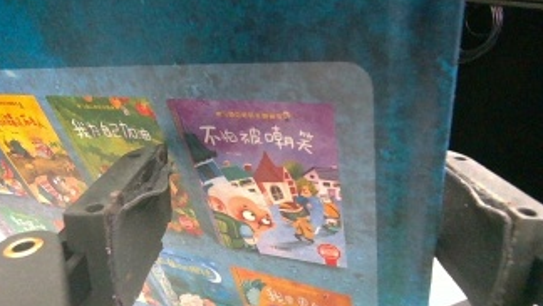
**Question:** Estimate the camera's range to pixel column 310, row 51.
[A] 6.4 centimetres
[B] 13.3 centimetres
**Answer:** [A]

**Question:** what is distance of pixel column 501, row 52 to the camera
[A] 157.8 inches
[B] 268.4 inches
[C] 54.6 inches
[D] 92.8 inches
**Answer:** [C]

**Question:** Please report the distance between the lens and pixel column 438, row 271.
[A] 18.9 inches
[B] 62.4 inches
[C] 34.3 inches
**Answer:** [A]

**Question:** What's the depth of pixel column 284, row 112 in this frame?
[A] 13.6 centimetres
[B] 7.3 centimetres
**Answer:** [B]

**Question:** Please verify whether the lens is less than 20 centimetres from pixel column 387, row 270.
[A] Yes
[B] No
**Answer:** [A]

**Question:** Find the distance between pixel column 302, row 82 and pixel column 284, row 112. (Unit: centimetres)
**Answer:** 0.8 centimetres

